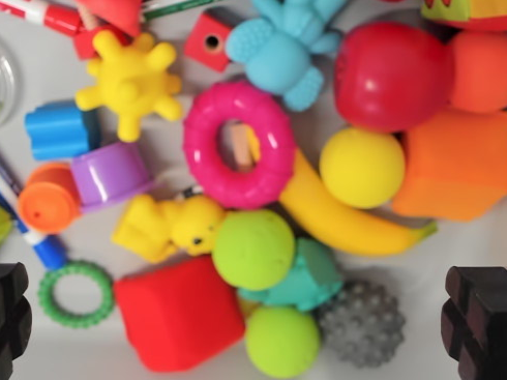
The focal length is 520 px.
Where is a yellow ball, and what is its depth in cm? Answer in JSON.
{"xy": [361, 165], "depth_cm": 36.8}
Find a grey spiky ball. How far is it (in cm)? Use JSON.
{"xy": [361, 321], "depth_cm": 40.5}
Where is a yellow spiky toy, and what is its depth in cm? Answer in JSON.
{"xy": [136, 87], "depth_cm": 34.1}
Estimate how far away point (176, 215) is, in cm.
40.5
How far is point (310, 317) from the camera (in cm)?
42.8
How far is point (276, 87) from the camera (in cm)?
36.2
